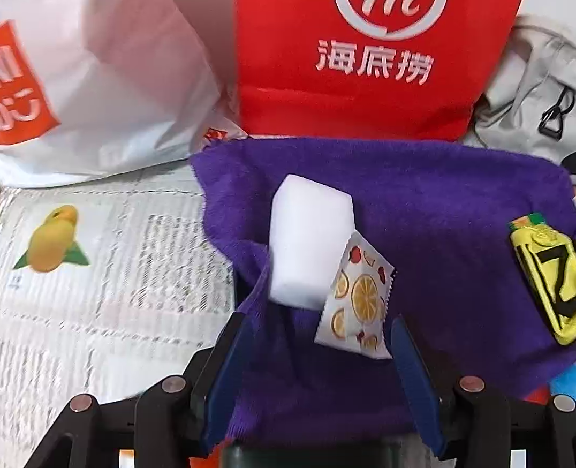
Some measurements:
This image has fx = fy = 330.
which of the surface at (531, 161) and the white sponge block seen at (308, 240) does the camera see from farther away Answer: surface at (531, 161)
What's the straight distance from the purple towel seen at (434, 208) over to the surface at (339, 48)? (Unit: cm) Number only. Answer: 15.6
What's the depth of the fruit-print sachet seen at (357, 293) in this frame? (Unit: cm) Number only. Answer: 18.0
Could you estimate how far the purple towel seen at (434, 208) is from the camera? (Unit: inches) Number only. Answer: 10.4
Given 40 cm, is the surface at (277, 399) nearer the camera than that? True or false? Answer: true
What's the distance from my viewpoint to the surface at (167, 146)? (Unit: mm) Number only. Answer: 247
